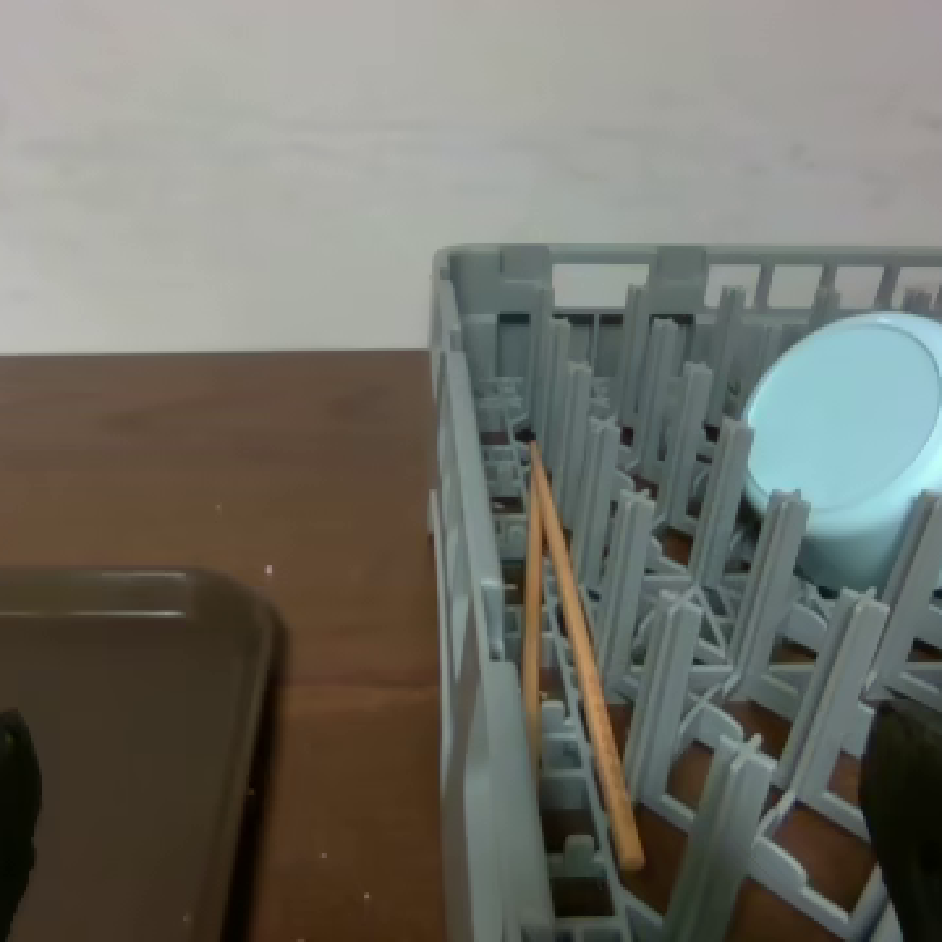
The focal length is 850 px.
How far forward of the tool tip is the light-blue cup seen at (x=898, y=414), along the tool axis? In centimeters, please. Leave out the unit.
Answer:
22
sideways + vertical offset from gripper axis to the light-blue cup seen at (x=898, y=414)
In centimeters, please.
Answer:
right by 17, down by 4
